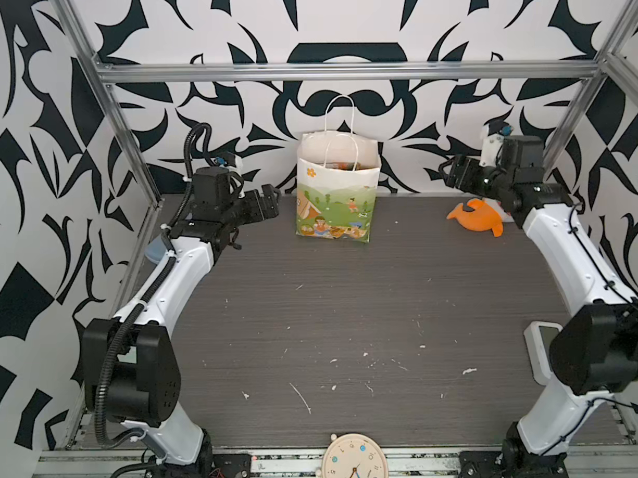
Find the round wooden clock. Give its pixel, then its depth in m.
(353, 460), 0.750 m
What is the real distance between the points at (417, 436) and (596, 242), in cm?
64.3
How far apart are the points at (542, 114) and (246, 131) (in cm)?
80.7
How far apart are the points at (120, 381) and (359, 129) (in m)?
0.86
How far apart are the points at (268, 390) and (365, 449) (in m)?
0.24
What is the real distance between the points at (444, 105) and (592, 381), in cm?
76.3
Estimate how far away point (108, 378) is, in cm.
39.6
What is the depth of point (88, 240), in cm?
95.0
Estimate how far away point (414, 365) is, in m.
0.89
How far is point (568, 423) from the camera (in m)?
0.57
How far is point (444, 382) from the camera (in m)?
0.87
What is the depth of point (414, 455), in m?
0.79
